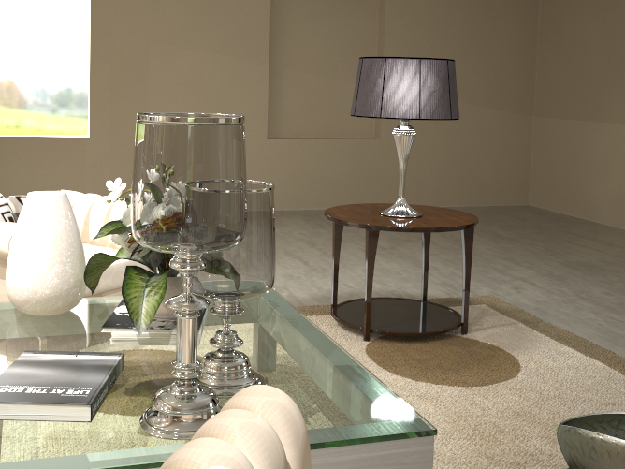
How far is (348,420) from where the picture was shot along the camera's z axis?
18.4ft

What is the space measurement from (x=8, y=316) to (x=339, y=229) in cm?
416

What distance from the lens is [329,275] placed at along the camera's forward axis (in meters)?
4.70

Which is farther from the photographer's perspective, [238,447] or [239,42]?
[239,42]

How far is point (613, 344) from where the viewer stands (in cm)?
361

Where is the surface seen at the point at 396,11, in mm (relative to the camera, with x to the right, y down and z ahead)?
(726, -1923, 7034)

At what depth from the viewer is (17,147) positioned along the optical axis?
20.5 feet

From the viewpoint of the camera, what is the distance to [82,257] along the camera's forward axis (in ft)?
8.73

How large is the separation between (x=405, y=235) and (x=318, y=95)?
1.73 metres

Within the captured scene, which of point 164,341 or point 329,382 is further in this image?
point 329,382

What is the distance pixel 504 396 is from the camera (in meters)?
2.94

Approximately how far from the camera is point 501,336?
3615 millimetres

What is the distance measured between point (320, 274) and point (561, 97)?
11.9 feet

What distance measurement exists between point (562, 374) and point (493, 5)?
194 inches

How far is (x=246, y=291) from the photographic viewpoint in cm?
199

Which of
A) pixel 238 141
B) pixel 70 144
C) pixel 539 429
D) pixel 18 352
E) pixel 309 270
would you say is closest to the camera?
pixel 238 141

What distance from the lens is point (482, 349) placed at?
3.45 metres

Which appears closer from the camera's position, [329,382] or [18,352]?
[329,382]

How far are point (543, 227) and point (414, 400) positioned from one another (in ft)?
13.1

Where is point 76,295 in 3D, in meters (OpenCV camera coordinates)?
(-0.75, 0.19, 2.64)

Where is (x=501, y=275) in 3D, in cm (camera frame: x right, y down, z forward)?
(109, 23, 485)

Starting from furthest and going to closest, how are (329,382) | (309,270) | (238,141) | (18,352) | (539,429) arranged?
(18,352), (329,382), (309,270), (539,429), (238,141)

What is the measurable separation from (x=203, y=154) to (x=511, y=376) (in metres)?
1.88
